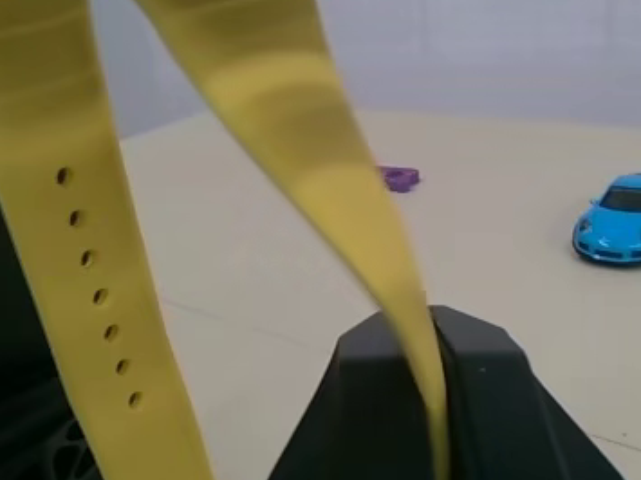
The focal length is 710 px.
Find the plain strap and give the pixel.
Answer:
[302, 134]

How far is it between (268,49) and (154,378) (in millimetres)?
64

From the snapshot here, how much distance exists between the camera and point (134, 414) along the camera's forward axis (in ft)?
0.37

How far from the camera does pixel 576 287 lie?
351mm

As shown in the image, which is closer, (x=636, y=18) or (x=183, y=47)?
(x=183, y=47)

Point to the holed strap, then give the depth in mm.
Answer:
(94, 314), 105 mm

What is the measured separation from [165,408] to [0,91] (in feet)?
0.18

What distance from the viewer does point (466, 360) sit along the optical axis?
0.07 meters

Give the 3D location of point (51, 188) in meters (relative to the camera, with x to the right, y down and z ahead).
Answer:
(-0.036, -0.007, 0.097)

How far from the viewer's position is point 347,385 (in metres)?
0.07

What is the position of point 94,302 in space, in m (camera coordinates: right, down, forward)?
(-0.034, 0.009, 0.106)

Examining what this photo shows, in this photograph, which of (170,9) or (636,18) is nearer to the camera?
(170,9)

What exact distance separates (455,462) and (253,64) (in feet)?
0.14

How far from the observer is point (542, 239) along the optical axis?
1.342ft

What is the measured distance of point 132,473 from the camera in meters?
0.11

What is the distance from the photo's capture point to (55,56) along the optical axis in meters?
0.09

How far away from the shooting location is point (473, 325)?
80 mm
